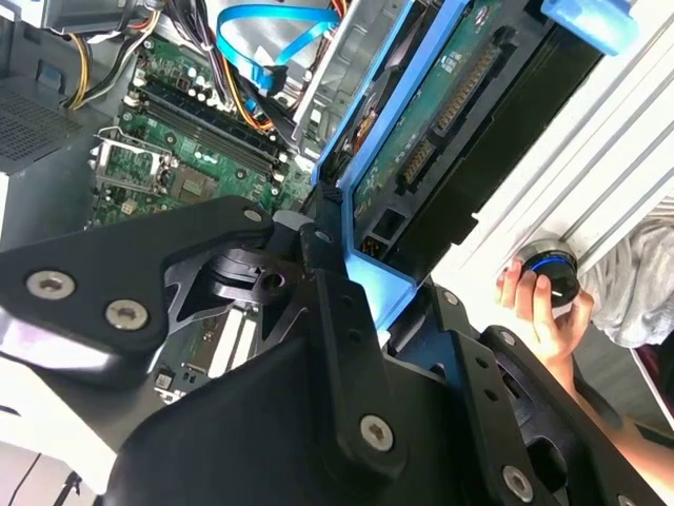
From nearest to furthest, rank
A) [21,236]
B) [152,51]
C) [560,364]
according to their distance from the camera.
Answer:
[21,236], [152,51], [560,364]

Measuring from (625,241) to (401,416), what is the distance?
0.775 meters

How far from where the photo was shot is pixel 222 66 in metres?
0.320

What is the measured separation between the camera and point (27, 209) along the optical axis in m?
0.327

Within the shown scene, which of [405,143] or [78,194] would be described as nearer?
[405,143]

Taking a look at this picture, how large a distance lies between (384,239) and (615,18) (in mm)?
73

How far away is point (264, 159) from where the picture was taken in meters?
0.405

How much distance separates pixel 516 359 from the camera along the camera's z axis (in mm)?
108

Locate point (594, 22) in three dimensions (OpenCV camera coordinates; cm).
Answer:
(5.2, -4.6, 8.2)

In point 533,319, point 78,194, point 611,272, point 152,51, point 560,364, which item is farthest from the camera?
point 611,272

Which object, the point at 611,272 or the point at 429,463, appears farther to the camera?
the point at 611,272

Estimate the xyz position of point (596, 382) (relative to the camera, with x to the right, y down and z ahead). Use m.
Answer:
(1.124, 0.563, 1.776)

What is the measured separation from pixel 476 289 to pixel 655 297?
1.415 feet

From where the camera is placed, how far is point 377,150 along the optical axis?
0.442ft

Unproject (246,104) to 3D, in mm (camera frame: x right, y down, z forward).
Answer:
(-74, -124, 352)

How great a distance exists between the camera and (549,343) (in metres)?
0.456

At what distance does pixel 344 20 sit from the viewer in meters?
0.237

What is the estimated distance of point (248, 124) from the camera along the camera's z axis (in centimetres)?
38.4

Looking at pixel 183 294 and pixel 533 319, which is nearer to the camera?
pixel 183 294

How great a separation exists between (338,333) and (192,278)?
3.9 centimetres

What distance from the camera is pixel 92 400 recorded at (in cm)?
6.1

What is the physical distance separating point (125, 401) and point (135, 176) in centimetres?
41.5

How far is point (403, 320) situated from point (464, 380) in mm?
51
